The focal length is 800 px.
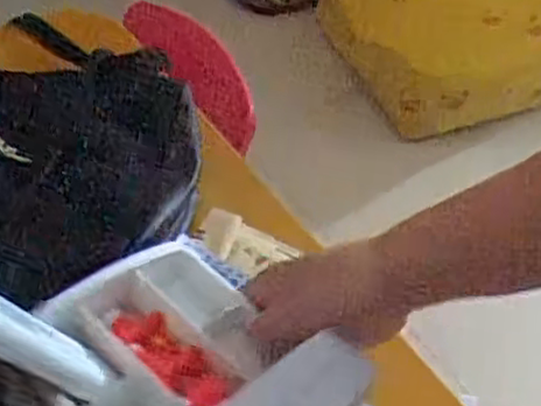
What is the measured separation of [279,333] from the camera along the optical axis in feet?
1.54

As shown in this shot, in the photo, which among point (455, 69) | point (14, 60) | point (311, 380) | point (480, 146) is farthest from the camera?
point (480, 146)

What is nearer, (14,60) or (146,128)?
(146,128)

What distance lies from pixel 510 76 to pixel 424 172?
24.9 centimetres

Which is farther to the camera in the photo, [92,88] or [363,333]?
[92,88]

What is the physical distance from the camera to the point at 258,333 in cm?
47.5

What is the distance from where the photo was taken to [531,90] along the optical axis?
161.3 cm

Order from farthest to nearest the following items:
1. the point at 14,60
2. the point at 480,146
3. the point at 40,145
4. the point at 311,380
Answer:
the point at 480,146, the point at 14,60, the point at 40,145, the point at 311,380

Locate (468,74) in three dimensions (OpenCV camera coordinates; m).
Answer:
(0.372, -0.242, 1.528)

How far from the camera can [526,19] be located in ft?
4.70

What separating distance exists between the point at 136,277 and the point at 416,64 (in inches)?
43.92

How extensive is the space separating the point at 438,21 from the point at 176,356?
1098 millimetres

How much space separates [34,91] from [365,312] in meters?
0.50

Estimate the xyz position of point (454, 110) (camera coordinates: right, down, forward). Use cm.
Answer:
(35.6, -17.9, 157.0)

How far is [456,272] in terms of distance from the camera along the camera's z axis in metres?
0.44

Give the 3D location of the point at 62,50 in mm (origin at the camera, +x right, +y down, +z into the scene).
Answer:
(-236, -172, 914)

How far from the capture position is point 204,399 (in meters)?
0.42

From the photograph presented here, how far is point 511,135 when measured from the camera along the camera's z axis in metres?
1.71

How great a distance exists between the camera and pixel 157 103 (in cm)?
82.8

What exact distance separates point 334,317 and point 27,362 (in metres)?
0.18

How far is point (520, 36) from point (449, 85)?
5.92 inches

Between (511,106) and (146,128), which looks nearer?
(146,128)

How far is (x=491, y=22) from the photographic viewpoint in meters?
1.42
